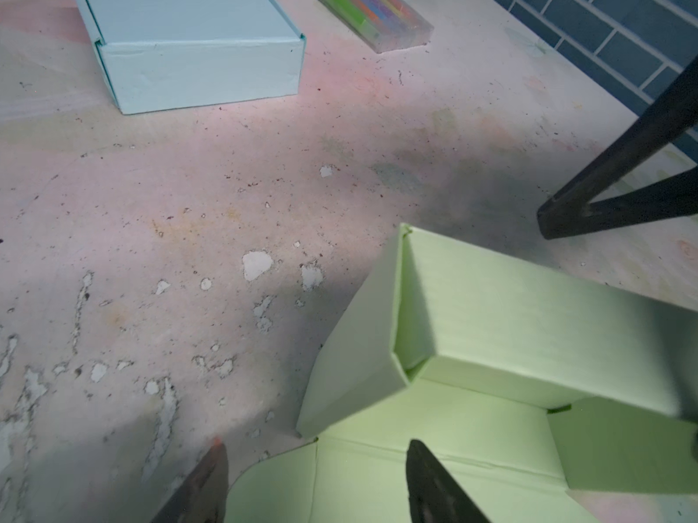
how do i move the hand so it points straight at the light blue box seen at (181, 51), left/right and up/down
No need to be exact.
0.09 meters to the left; 0.13 meters up

